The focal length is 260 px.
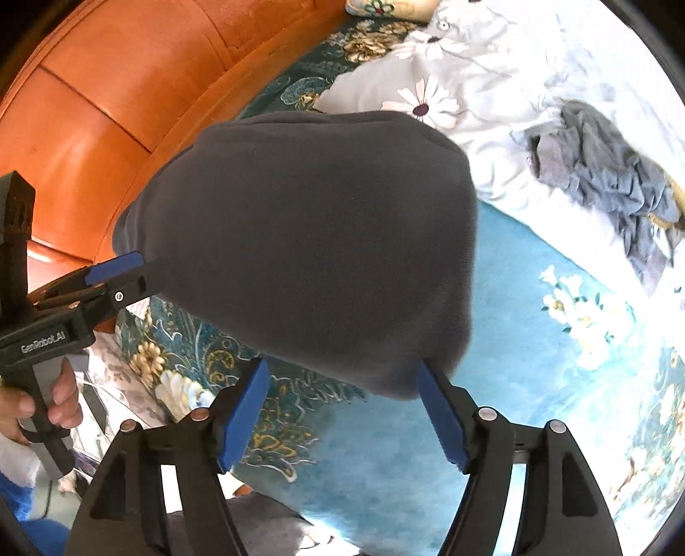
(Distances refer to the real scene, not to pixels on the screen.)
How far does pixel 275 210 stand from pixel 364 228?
72mm

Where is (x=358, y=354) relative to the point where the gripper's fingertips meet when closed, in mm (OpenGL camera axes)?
(10, -2, -29)

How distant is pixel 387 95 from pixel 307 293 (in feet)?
1.29

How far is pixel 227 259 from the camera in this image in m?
0.20

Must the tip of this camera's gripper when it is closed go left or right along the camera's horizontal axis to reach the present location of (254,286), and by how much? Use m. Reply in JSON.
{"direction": "left", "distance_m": 0.064}

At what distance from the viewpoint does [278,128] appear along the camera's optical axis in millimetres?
210

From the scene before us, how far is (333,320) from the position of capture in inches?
6.52

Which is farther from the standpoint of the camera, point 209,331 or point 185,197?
point 209,331

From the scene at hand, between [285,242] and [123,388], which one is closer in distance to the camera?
[285,242]

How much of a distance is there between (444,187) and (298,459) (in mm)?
379

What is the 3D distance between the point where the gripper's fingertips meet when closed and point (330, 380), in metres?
0.23

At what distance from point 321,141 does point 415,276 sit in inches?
5.34

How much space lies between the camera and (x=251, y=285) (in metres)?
0.19

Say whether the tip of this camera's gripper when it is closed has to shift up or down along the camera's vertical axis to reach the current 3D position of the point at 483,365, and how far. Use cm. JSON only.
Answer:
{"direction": "down", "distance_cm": 6.0}

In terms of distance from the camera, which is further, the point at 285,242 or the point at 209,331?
the point at 209,331

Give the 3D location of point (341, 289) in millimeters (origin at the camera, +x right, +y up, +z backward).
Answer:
(0, 1, -168)

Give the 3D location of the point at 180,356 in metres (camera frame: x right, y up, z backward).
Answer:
(-0.285, -0.115, -0.398)

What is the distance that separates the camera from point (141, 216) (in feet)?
0.83

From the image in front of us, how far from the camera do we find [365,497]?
290 millimetres

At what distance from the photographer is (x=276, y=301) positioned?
7.06 inches

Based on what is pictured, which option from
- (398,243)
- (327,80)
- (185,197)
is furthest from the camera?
(327,80)

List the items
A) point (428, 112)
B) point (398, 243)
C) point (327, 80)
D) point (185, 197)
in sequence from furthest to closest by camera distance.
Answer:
point (327, 80) → point (428, 112) → point (185, 197) → point (398, 243)

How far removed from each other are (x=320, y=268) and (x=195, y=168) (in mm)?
201

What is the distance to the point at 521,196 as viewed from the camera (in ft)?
0.94

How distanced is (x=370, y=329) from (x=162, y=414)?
470 mm

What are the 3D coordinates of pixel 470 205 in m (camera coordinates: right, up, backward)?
(0.091, 0.060, -0.161)

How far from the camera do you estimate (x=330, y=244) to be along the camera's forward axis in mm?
177
